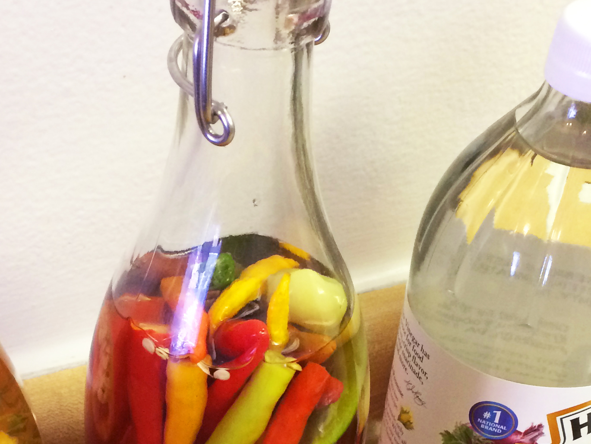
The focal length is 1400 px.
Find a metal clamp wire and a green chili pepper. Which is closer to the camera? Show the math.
Metal clamp wire: at (203, 74), depth ≈ 35.5 cm
Green chili pepper: at (231, 437), depth ≈ 41.1 cm
Comparison: 35.5 < 41.1
Answer: metal clamp wire
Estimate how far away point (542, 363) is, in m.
0.498
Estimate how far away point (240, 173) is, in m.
0.406
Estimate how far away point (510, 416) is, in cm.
46.6
